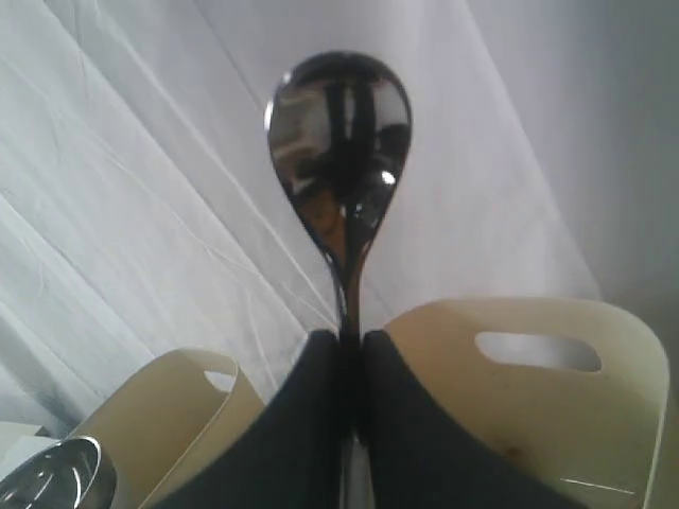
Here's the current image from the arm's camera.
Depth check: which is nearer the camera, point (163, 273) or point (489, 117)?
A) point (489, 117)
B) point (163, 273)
A) point (489, 117)
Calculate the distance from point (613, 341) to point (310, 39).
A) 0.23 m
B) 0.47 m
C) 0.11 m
A) 0.23 m
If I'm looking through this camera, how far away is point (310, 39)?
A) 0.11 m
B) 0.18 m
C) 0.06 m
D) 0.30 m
D) 0.30 m
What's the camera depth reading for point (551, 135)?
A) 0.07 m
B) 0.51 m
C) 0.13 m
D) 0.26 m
D) 0.26 m
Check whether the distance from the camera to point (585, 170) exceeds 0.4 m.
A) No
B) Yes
A) No
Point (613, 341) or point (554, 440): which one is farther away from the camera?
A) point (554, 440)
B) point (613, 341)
A) point (554, 440)
